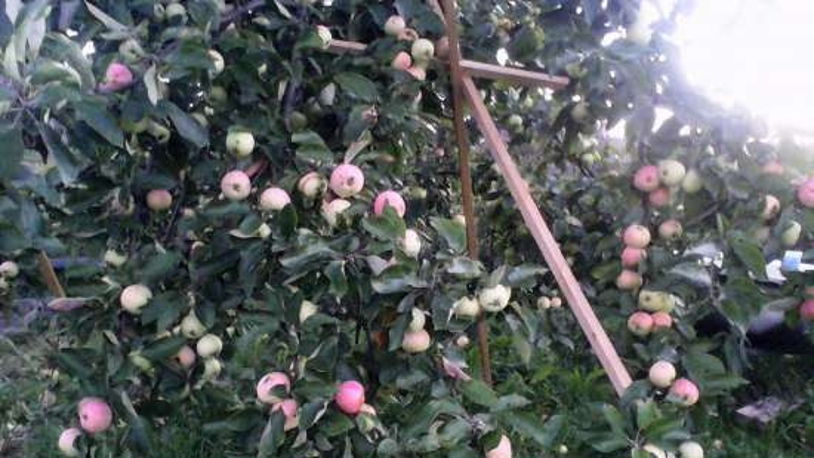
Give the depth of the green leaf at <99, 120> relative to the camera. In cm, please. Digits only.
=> 190.8
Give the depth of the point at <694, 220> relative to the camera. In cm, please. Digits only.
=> 245.3
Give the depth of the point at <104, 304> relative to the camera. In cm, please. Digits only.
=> 224.1
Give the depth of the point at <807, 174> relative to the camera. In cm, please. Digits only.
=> 239.1
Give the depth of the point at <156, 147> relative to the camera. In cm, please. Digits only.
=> 232.0
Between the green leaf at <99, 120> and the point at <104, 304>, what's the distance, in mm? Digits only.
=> 460
